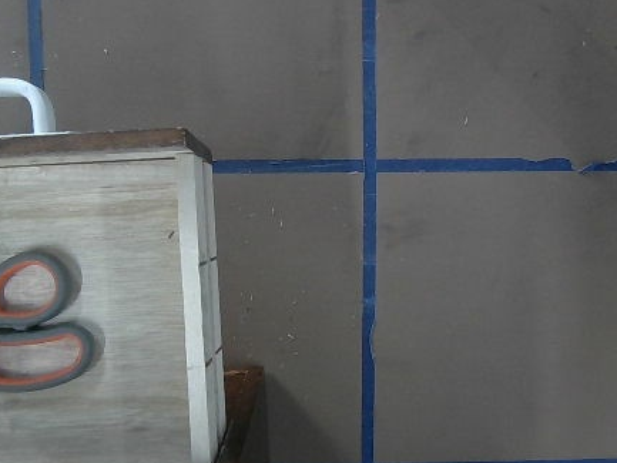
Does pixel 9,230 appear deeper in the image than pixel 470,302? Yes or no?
no
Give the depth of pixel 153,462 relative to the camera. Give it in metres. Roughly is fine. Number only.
0.39
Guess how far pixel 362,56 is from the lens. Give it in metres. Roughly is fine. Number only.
0.49
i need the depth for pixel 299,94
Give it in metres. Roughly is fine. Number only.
0.49
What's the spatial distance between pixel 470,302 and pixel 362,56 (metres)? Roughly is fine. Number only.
0.20
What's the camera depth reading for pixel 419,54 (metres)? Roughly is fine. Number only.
0.49
